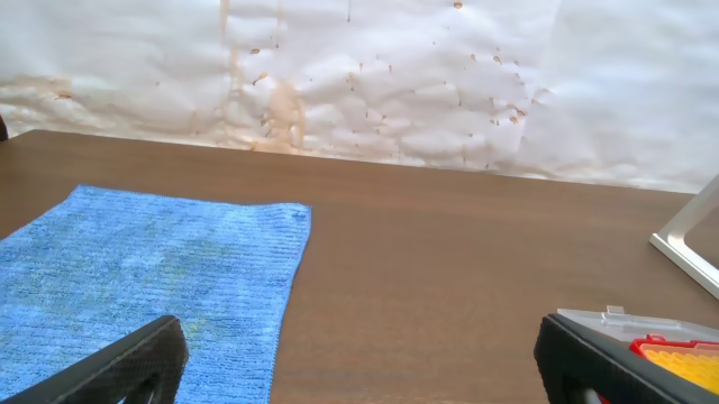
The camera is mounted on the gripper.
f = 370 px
Prompt: Along the approach axis only, how far from the fingertips to the tip box at (674,345)? No need to be exact.
Response: Around 143 mm.

Prompt: which direction should the robot hand go, and how much, to face the tip box at (674,345) straight on
No need to be exact.
Response: Right: 238 mm / down: 146 mm.

